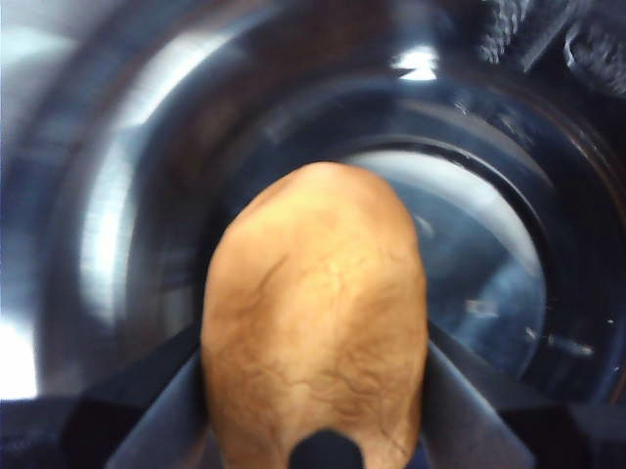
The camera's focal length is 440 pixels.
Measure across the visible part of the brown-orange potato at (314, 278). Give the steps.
Actual size ≈ 5.8 cm
Endpoints: (314, 163), (314, 433)
Size in the image = 433 - 163 = 270 px
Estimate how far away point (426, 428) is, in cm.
11.2
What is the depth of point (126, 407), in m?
0.08
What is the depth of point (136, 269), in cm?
15.5
